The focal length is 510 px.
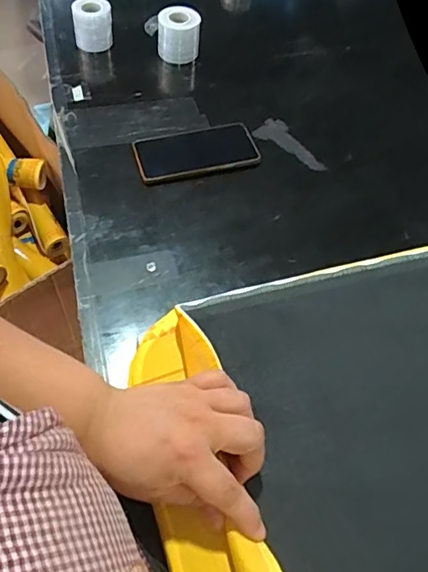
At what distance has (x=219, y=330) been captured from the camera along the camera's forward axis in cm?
47.3

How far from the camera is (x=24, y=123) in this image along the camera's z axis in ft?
4.411

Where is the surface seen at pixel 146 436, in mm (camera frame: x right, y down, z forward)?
(-48, 102, 372)

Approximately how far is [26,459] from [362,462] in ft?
1.012

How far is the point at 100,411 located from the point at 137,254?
0.854ft

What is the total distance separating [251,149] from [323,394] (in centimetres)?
36.7

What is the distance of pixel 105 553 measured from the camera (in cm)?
22.5

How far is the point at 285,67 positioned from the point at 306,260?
38.7 centimetres

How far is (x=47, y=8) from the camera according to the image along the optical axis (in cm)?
84.1

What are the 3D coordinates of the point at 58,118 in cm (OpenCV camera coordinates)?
(-22.4, -24.0, 70.3)

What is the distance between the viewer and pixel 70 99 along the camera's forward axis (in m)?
0.727

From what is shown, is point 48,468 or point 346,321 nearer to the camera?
point 48,468

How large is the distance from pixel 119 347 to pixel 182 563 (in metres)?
0.214

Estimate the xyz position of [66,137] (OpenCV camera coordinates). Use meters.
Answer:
(-0.206, -0.207, 0.686)

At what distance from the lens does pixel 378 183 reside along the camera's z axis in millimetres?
673

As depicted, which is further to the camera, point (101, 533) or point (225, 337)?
point (225, 337)

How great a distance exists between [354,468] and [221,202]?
34.5cm

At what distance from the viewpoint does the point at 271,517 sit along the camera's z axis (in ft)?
1.350

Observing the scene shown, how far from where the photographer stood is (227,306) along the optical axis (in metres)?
0.489

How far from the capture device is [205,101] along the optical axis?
0.746m

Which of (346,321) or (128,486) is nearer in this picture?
(128,486)

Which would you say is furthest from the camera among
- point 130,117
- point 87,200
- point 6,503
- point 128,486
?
point 130,117

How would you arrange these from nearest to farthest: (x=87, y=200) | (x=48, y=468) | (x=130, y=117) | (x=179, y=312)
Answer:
(x=48, y=468) → (x=179, y=312) → (x=87, y=200) → (x=130, y=117)
